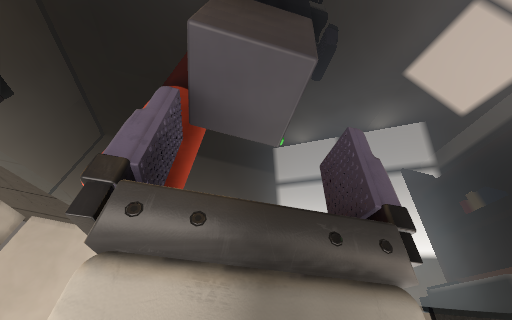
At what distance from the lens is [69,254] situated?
2630mm

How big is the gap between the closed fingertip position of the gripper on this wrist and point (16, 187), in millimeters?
3259

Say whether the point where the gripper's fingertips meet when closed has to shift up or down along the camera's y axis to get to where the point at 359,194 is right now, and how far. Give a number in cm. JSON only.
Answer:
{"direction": "down", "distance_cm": 3.3}

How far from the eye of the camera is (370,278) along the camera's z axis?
61 millimetres

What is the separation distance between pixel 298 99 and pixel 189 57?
2.34 inches

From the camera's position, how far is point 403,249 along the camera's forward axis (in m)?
0.070

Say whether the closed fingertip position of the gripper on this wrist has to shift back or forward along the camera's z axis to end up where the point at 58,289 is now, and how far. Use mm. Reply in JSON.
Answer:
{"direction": "forward", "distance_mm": 2271}

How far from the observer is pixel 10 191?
2.297 meters

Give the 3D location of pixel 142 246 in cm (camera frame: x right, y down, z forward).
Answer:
(-2.9, 2.2, 5.4)

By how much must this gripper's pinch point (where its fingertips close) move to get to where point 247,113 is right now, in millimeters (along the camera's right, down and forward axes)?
(-8, -11, -6)

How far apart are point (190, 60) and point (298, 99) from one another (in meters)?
0.059

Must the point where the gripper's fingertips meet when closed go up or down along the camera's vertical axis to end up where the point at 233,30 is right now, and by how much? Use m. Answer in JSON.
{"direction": "up", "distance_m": 0.042}

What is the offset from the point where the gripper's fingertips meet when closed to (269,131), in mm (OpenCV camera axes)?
(6, -1, 2)

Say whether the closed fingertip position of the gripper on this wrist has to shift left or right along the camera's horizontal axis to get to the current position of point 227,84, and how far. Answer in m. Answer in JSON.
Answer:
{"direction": "left", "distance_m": 0.018}

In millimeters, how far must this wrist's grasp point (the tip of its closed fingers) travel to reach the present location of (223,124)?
24

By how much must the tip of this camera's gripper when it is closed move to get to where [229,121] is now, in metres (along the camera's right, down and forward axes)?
(-0.019, -0.007, 0.001)

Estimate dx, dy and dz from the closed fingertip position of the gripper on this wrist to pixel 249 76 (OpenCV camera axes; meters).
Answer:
(-0.006, -0.026, -0.023)

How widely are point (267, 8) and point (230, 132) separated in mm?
79

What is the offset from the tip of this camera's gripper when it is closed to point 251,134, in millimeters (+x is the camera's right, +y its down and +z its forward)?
(-6, 0, 6)

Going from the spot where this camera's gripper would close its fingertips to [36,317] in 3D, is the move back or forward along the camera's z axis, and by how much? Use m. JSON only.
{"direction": "forward", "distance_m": 2.096}
